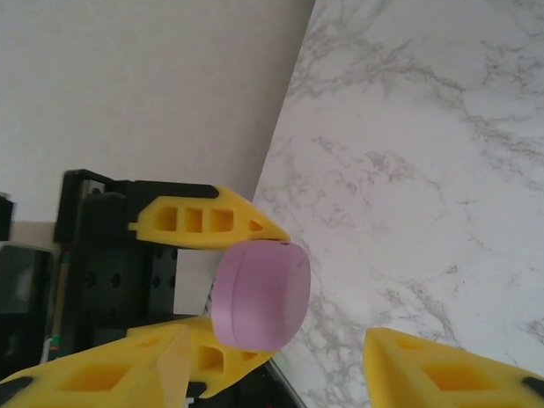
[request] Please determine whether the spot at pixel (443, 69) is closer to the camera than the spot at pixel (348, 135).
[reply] Yes.
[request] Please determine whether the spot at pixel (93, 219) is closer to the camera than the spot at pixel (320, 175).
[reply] Yes.
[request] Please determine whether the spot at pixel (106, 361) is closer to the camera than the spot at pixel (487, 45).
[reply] Yes.
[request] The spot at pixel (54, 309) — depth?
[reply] 139 millimeters.
